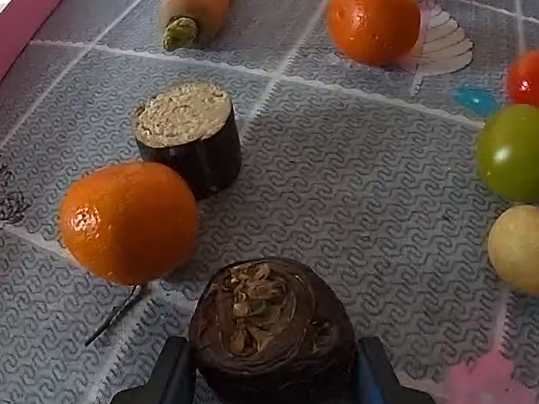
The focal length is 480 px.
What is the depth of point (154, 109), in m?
0.156
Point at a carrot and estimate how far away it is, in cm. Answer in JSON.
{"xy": [193, 9], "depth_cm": 19.4}
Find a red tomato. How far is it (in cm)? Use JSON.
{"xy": [537, 79], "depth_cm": 16.2}
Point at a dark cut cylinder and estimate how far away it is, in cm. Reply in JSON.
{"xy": [185, 128], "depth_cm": 14.7}
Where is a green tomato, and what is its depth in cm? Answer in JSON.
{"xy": [524, 155], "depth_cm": 13.5}
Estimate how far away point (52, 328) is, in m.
0.139
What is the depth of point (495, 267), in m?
0.133
